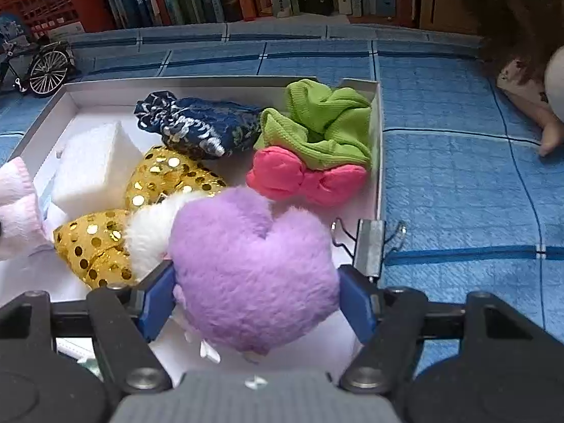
Please check if the purple plush heart near x=256, y=266's width goes beyond 41 millimetres. yes
Checking: how far is the navy patterned pouch near x=200, y=124 from my camera right now? Roughly is fine. Write numbers in words. two hundred forty-three millimetres
Estimate how far the purple plush heart near x=256, y=266 lies from the navy patterned pouch near x=200, y=124 in the physical scene. Roughly is fine. Write numbers in words. one hundred forty-six millimetres
What's the z-distance of the binder clip near x=372, y=246 from the camera? Roughly is fine. Write numbers in words. one hundred eighty-three millimetres
Can you tell how far the green scrunchie near x=323, y=124 is from the camera? Roughly is fine. Write numbers in words. two hundred twenty-eight millimetres
The pink bow near x=307, y=175 is how far from the camera? Roughly is fine. Write numbers in words. two hundred ten millimetres
Camera-wise, the gold sequin bow near x=164, y=179 or the purple plush heart near x=256, y=266, which is closer? the purple plush heart
